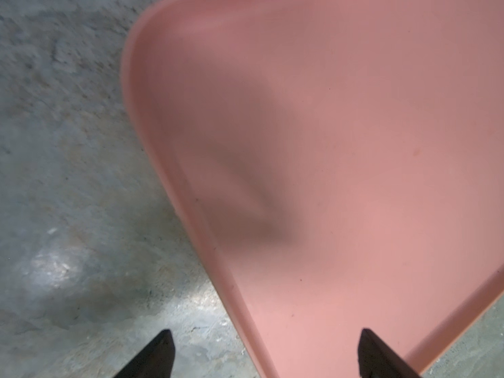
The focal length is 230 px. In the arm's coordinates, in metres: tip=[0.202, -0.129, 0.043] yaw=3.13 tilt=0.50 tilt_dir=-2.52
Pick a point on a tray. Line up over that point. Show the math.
Tray: pixel (363, 138)
Going straight down, the gripper lands at: (241, 293)
Gap right in the image ≈ 0.074 m
Gap up in the image ≈ 0.080 m
Image right, in the arm's axes = (cos(yaw), sin(yaw)) = (cos(3.13), sin(3.13)) = (-1.000, 0.012)
Image up, in the arm's axes = (-sin(yaw), cos(yaw)) = (-0.012, -1.000)
Move = gap right * image right + gap up * image up = 0.074 * (-1.000, 0.012) + 0.080 * (-0.012, -1.000) = (-0.075, -0.079) m
Goal = tip + move = (0.202, -0.129) + (-0.075, -0.079) = (0.127, -0.208) m
Distance to move = sqrt((-0.075)^2 + (-0.079)^2) = 0.109 m
Lined up already (within 0.02 m)? 0.109 >= 0.02, so no
